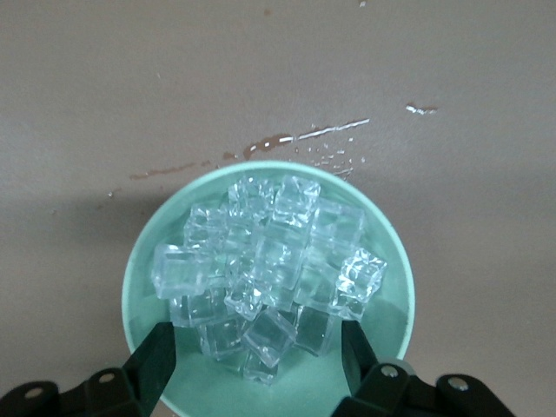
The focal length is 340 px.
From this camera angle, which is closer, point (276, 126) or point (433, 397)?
point (433, 397)

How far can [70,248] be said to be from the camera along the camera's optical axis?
202 millimetres

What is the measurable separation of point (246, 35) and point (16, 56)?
0.13m

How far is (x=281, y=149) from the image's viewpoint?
20.0cm

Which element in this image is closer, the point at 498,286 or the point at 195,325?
the point at 195,325

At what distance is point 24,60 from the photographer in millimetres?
192

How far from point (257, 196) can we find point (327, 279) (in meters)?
0.06

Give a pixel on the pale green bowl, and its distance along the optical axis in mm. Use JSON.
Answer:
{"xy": [140, 261], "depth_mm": 153}

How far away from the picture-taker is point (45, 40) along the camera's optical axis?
0.19 meters

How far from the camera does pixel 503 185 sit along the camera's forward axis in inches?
8.04

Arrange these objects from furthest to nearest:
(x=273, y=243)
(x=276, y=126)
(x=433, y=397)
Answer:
1. (x=276, y=126)
2. (x=273, y=243)
3. (x=433, y=397)

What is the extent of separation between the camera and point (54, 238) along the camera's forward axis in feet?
0.66

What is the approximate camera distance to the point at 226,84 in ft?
0.64

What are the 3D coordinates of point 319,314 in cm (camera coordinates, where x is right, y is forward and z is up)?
(2.1, 18.2, -5.7)

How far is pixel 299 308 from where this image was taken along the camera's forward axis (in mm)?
180

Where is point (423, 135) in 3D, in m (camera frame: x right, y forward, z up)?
(0.086, 0.201, 0.045)

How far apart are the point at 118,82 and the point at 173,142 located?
47 mm

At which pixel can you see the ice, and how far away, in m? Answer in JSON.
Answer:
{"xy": [265, 278], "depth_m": 0.177}

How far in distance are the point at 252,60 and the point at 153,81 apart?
0.193 ft
